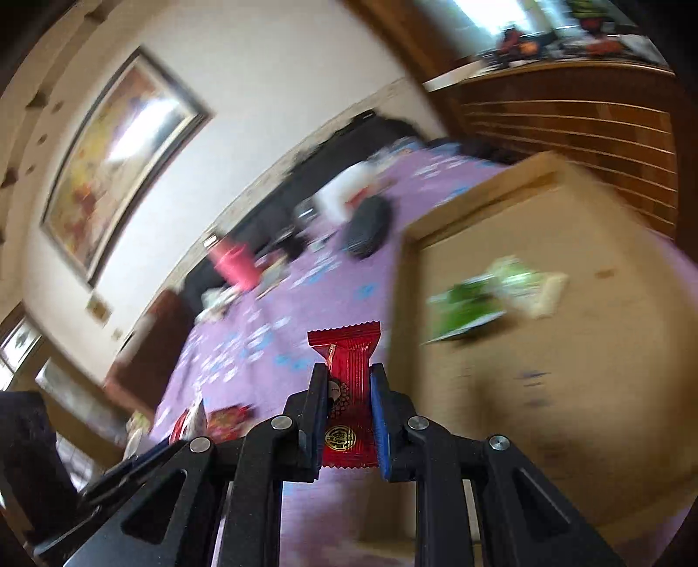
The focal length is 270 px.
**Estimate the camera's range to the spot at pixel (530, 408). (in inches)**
Approx. 4.8 inches

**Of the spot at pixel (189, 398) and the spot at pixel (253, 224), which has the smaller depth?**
The spot at pixel (189, 398)

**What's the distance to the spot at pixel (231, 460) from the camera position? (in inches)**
Approx. 2.6 inches

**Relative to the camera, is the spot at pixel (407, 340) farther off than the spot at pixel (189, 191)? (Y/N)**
N

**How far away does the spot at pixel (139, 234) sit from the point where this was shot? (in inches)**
Approx. 61.3 inches

